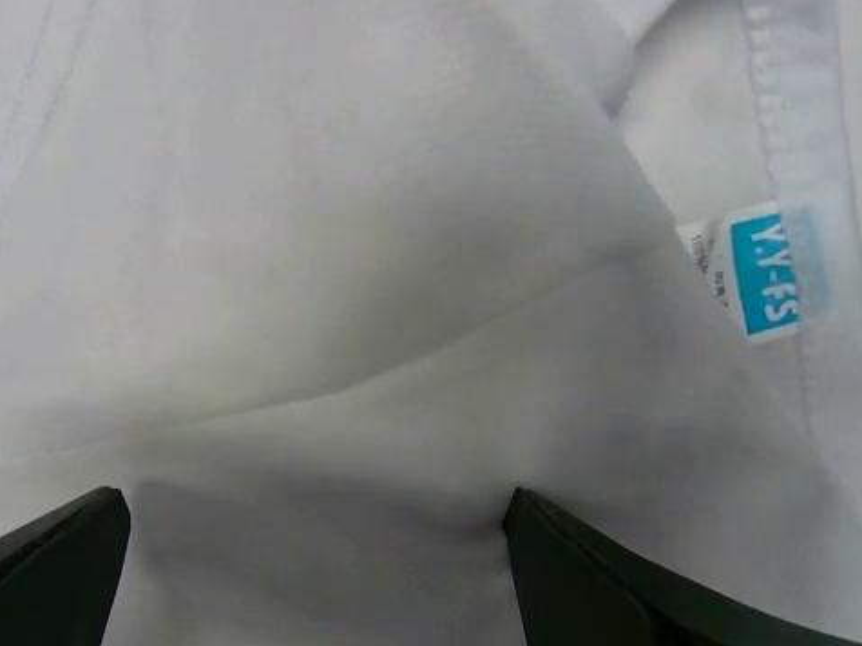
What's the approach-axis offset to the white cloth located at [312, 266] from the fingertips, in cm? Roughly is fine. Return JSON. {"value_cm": 3}
